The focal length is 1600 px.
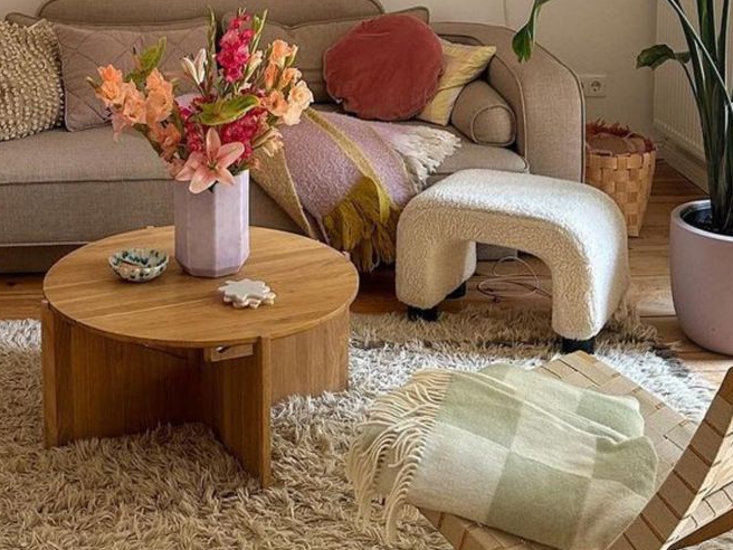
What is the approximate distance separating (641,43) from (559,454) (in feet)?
11.5

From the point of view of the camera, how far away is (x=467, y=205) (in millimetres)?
4140

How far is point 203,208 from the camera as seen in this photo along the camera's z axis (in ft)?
11.4

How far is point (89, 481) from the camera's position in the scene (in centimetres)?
334

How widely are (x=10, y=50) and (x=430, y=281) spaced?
1514mm

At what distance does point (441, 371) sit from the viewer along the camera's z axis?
118 inches

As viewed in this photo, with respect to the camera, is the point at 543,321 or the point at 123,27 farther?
the point at 123,27

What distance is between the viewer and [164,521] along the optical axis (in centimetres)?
319

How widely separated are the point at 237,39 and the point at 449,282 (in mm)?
1240

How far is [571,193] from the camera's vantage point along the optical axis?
14.0 ft

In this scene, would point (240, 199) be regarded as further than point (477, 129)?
No

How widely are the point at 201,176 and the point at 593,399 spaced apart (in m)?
0.97

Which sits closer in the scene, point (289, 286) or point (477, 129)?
point (289, 286)

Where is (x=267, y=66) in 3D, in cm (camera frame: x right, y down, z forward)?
(-21, -44, 337)

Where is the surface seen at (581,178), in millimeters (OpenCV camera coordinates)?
(627, -283, 4703)

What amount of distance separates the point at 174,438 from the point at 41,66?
1686mm

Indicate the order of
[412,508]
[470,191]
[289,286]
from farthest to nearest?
[470,191] > [289,286] > [412,508]

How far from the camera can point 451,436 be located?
2695 millimetres

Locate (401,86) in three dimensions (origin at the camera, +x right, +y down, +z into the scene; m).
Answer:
(0.11, -0.58, 4.89)

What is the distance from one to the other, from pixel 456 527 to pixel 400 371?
138 centimetres

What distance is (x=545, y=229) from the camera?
4.02m

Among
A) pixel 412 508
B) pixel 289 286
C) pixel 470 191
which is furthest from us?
pixel 470 191

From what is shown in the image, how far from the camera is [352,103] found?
4.95 meters
